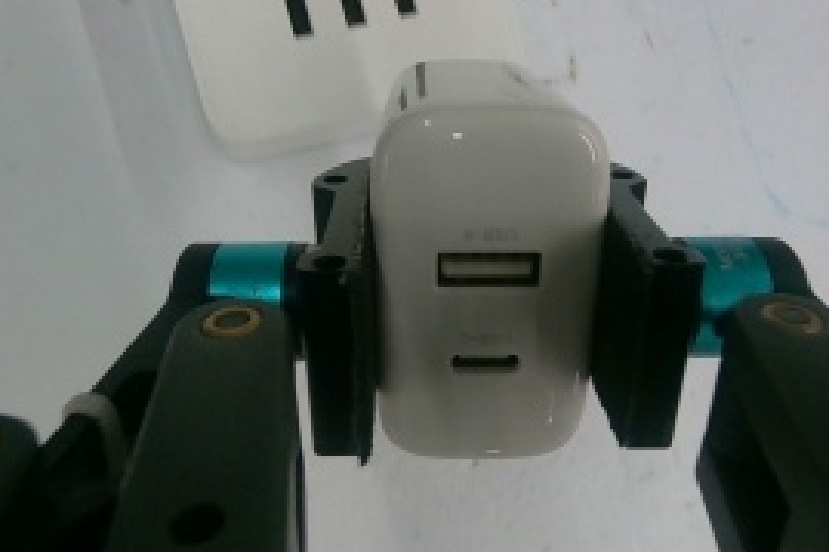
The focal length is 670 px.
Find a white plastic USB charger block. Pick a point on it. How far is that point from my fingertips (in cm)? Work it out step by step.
Where the fingertips would meet: pixel (471, 291), depth ≈ 11.2 cm
White plastic USB charger block: pixel (488, 168), depth ≈ 9.1 cm
Ahead = object depth − fingertip depth = 9.1 − 11.2 = -2.1 cm
Right of the fingertips ≈ 0.1 cm
Down from the fingertips ≈ -1.8 cm
Distance = √(ahead² + right² + down²) = √((-2.1)² + 0.1² + (-1.8)²) = 2.8 cm
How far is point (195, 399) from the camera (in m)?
0.063
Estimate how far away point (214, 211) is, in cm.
19.3
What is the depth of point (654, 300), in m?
0.084
